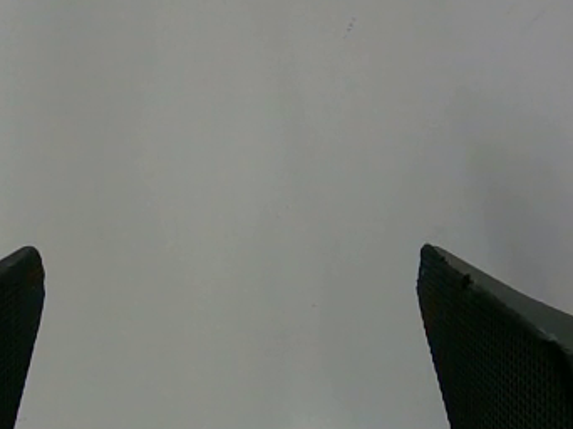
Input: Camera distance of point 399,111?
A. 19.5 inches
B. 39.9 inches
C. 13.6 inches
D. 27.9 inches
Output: C
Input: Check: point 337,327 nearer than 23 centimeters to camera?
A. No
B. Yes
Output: A
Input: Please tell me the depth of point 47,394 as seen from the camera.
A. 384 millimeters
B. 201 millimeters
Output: A
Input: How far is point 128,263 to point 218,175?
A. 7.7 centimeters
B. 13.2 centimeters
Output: A
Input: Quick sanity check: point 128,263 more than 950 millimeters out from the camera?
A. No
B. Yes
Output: A
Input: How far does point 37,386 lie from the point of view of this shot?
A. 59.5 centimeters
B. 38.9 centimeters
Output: B
